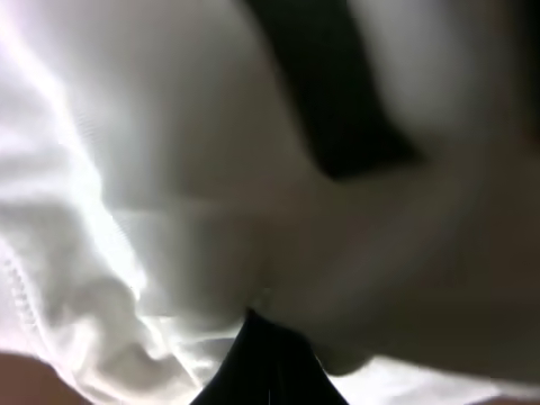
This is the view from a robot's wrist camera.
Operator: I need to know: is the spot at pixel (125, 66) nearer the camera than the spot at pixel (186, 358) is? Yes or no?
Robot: Yes
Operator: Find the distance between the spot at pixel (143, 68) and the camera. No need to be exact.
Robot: 0.10 m
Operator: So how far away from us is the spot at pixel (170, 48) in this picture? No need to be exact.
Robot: 0.10 m
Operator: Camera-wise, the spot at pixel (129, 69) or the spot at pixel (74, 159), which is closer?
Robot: The spot at pixel (129, 69)
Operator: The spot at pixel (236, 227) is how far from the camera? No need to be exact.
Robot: 0.12 m
